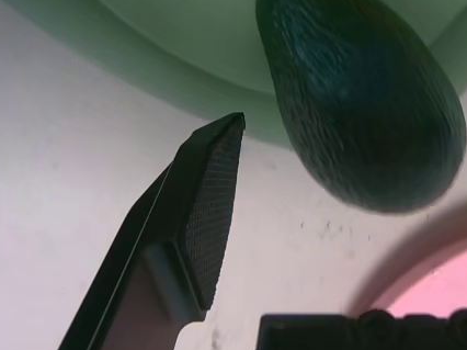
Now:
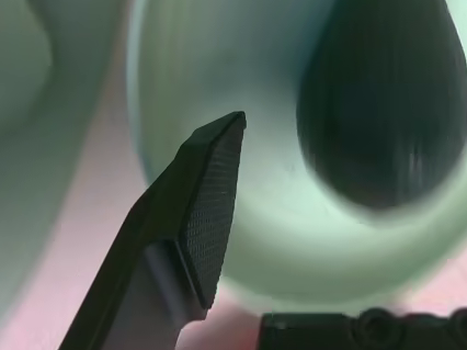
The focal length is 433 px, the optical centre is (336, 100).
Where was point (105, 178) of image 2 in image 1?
out of view
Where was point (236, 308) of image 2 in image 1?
out of view
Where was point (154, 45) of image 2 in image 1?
out of view
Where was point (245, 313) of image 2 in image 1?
out of view
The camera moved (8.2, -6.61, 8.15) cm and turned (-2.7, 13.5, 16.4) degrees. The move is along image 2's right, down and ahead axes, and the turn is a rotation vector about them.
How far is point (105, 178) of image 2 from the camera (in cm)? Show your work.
Same point in image 1: out of view, so can't triangulate
Depth ≈ 12.6 cm
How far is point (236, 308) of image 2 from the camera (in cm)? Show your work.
Same point in image 1: out of view, so can't triangulate
Depth ≈ 15.5 cm
